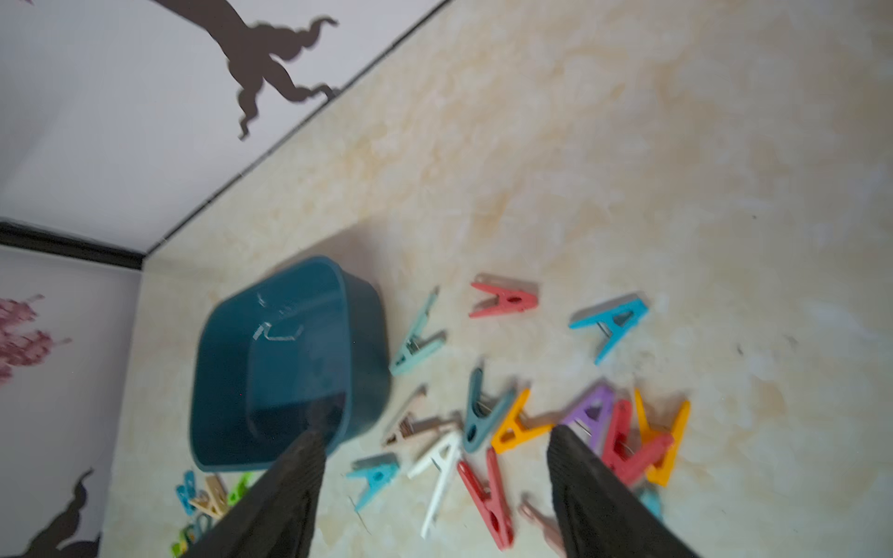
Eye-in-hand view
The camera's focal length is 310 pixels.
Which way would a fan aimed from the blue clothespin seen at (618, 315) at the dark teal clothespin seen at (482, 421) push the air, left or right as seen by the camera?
Left.

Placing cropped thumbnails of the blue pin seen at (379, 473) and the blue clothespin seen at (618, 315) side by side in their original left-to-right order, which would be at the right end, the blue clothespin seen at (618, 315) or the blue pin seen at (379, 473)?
The blue clothespin.

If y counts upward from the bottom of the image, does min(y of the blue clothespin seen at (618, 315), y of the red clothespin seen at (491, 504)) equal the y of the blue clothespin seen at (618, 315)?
No.

